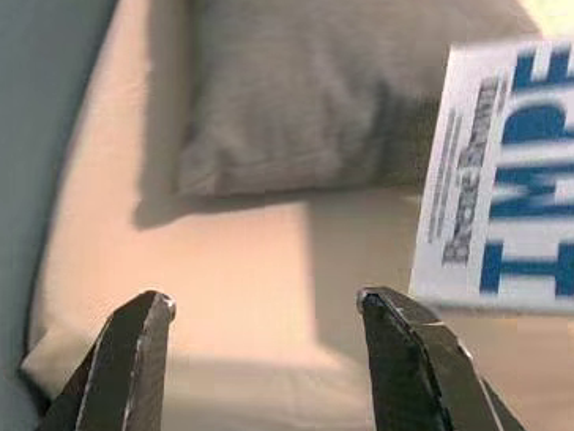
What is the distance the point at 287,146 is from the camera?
0.421m

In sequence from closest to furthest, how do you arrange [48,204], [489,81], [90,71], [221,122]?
[489,81] < [221,122] < [48,204] < [90,71]

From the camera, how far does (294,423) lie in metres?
0.406

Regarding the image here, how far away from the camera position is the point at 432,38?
1.410ft

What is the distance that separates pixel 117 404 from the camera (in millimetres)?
76

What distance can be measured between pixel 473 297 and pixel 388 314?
20.7 cm

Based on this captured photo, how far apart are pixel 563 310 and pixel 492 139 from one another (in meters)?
0.097

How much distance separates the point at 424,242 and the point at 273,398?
0.145 m

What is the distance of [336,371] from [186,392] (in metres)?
0.097

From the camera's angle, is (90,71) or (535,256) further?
(90,71)

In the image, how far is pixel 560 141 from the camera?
1.012 ft

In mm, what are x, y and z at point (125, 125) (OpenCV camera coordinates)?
(-131, -72, 512)

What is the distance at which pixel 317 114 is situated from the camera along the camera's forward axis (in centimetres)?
41.8

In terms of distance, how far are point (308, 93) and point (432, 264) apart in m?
0.152

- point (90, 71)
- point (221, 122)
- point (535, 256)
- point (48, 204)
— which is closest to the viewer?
point (535, 256)

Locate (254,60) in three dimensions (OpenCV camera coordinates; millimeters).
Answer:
(-22, -99, 416)

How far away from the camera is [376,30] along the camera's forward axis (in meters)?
0.427

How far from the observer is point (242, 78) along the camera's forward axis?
412 mm

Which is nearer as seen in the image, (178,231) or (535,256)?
(535,256)

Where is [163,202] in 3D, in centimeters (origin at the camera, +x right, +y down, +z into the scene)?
(-9.0, -0.9, 45.6)

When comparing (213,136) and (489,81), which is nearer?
(489,81)

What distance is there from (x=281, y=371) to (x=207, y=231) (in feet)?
0.364

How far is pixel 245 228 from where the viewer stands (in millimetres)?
440
